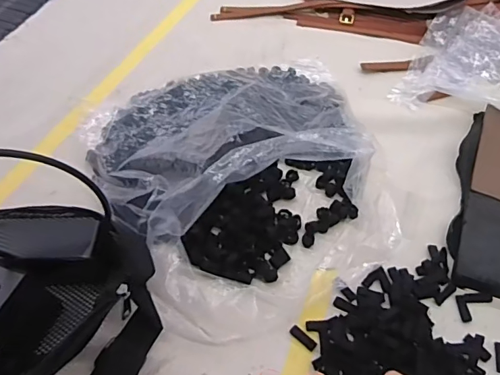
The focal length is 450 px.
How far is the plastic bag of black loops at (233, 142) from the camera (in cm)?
50.6
